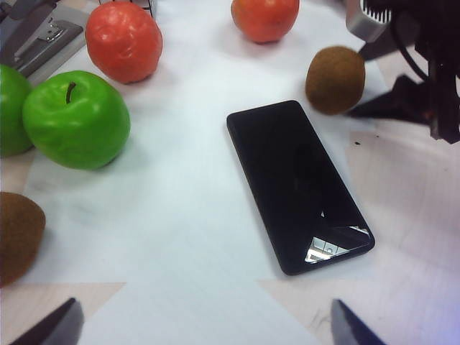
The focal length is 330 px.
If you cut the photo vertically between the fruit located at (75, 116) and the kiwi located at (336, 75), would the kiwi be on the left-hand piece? no
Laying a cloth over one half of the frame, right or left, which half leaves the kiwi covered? right
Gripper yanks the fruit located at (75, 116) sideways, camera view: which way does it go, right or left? right
